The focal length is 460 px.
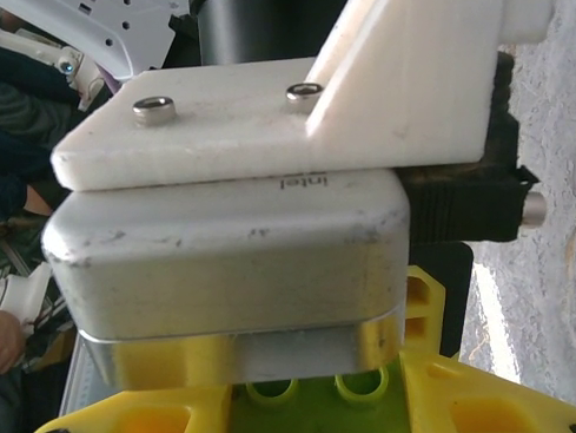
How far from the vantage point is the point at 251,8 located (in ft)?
0.375

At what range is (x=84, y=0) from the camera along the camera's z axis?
33.5 centimetres

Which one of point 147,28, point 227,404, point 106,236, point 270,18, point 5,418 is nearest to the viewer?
point 106,236

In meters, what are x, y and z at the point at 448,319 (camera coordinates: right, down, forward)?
(0.044, 0.028, 0.125)

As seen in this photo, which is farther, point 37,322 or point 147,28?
point 37,322

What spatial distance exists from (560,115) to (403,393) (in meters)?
0.228

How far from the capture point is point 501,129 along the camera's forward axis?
0.193ft

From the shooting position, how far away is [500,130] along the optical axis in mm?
59

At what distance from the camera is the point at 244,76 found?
7.6 centimetres

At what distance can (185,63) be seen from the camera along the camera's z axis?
0.384 metres

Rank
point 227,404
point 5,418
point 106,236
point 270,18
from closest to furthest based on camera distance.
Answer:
point 106,236
point 227,404
point 270,18
point 5,418

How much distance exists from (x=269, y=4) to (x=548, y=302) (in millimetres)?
194

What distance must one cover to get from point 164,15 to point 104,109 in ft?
1.114

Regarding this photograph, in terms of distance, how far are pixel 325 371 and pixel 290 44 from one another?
83 millimetres

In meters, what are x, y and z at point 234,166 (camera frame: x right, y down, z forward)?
(-0.006, -0.006, 0.054)

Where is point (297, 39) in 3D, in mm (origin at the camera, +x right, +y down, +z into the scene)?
(2, -44, 113)

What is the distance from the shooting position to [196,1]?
129mm

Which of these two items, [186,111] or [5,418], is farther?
[5,418]

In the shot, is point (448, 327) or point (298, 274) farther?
point (448, 327)

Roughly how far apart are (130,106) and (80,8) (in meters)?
0.326

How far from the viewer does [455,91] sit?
0.051 metres

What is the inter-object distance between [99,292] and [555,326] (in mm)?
223

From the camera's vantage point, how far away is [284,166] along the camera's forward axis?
5.4cm
